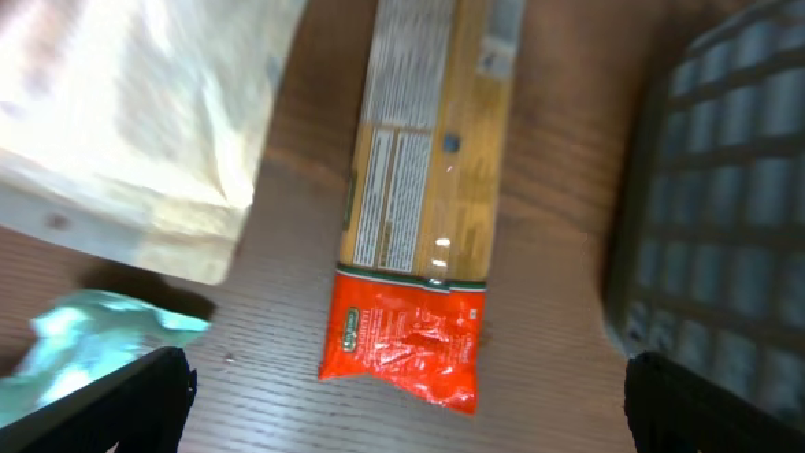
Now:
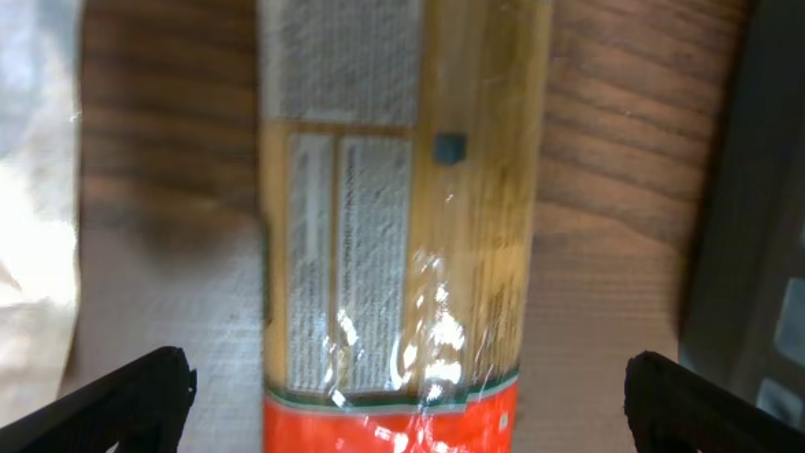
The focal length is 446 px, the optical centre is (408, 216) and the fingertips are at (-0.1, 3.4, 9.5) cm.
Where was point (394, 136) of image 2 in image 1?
[424, 134]
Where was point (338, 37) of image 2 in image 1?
[403, 87]
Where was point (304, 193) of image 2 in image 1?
[377, 158]
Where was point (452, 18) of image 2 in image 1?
[457, 83]
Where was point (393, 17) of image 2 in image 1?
[429, 80]
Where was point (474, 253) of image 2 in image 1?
[460, 202]
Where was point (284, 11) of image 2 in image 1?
[379, 74]
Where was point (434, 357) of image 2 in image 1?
[433, 257]
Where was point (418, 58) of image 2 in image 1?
[439, 99]
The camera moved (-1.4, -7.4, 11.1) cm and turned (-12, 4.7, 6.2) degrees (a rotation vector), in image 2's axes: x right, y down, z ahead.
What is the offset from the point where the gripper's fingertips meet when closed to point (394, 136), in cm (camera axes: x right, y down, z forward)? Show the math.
In image 1: (424, 134)
Lens distortion: small
Corrected for the turn = (424, 134) rotated by (12, -4.7, -6.2) degrees = (372, 33)
Disparity in y = 33 − 136 = -103 px
Pixels from centre = 33 − 216 = -183 px
Depth = (focal length × move down − pixels from centre × move ahead) ÷ disparity = (446 × (-7.4) − (-183) × 11.1) ÷ (-103) = (-3300.4 − (-2031.3)) ÷ (-103) = -1269.1 ÷ (-103) = 12.3 cm
Right of the camera = (x − centre x) × depth ÷ focal length = (394 − 408) × 12.3 ÷ 446 = -0.4 cm
Down from the camera = (y − centre y) × depth ÷ focal length = (136 − 216) × 12.3 ÷ 446 = -2.2 cm
Offset = (right, down, depth) − fingertips = (-0.4, -2.2, 12.3) − (-0.1, 3.4, 9.5) = (-0.3, -5.6, 2.8) cm
Between the fingers? no
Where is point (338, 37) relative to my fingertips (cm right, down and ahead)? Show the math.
In image 1: (403, 87)
Lens distortion: small
Corrected for the turn = (403, 87) rotated by (12, -4.7, -6.2) degrees = (343, -20)
Disparity in y = -20 − 37 = -57 px
Pixels from centre = -20 − 216 = -236 px
Depth = (focal length × move down − pixels from centre × move ahead) ÷ disparity = (446 × (-7.4) − (-236) × 11.1) ÷ (-57) = (-3300.4 − (-2619.6)) ÷ (-57) = -680.8 ÷ (-57) = 11.9 cm
Right of the camera = (x − centre x) × depth ÷ focal length = (338 − 408) × 11.9 ÷ 446 = -1.9 cm
Down from the camera = (y − centre y) × depth ÷ focal length = (37 − 216) × 11.9 ÷ 446 = -4.8 cm
Offset = (right, down, depth) − fingertips = (-1.9, -4.8, 11.9) − (-0.1, 3.4, 9.5) = (-1.8, -8.2, 2.4) cm
Between the fingers? no
